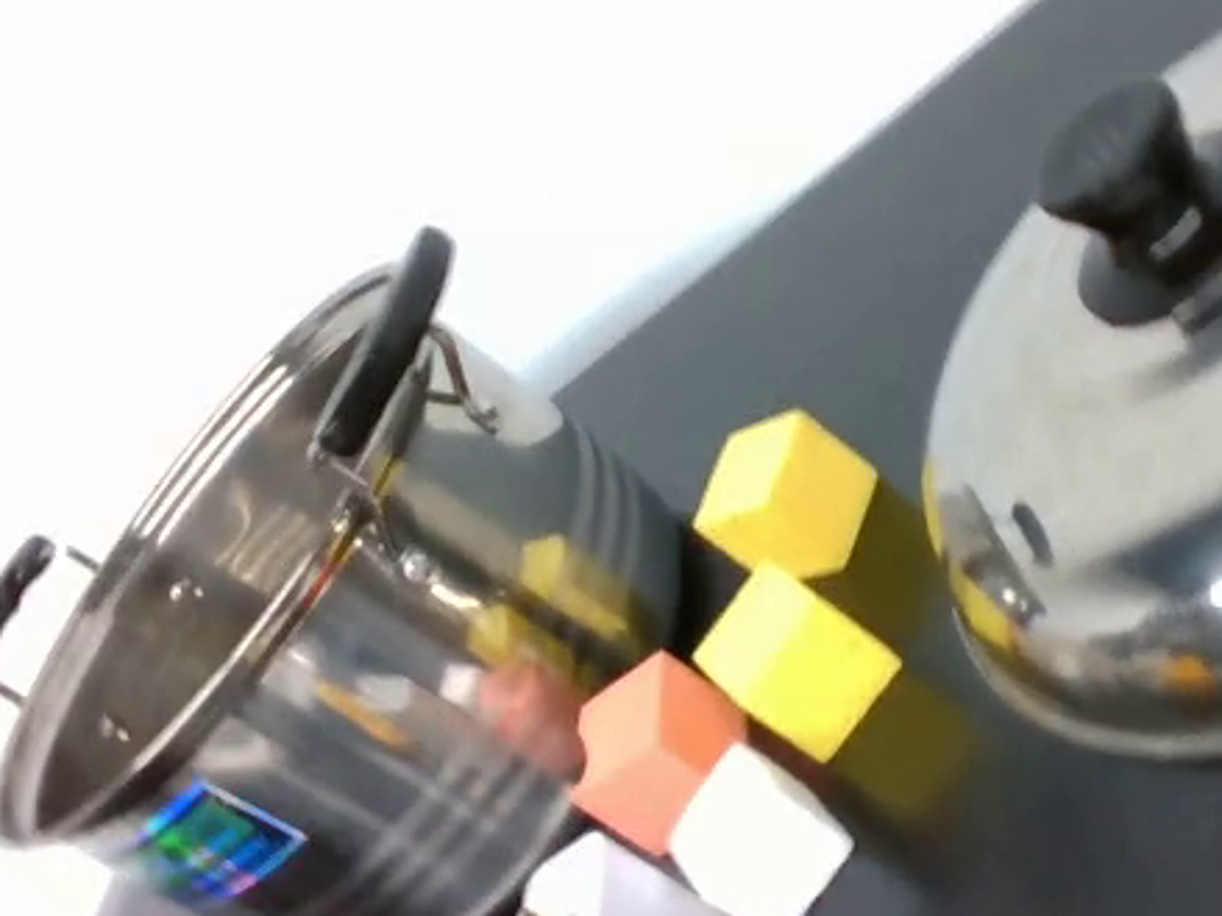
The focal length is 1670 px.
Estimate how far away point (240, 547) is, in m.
0.51
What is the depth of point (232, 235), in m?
0.74
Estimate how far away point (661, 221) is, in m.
0.72
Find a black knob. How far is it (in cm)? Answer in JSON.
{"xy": [1167, 204], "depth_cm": 33.6}
